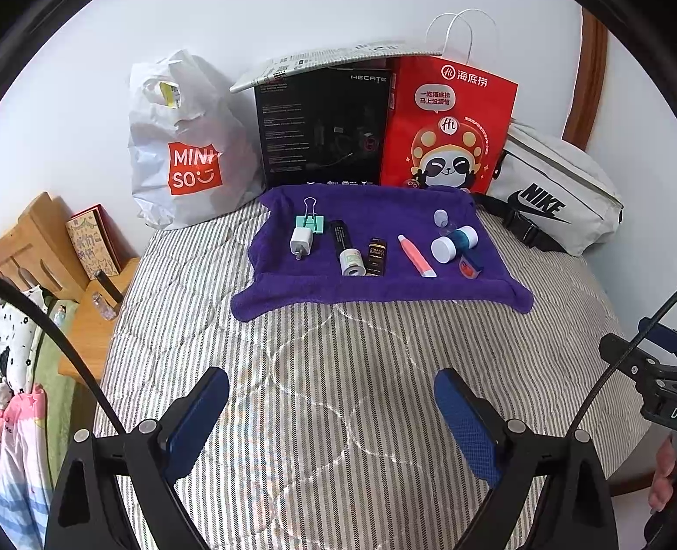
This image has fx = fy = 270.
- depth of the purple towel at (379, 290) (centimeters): 30.9
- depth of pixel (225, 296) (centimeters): 32.8
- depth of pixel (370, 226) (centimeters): 41.5
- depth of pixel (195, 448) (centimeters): 6.6
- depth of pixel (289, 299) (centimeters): 31.1
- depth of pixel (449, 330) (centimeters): 30.0
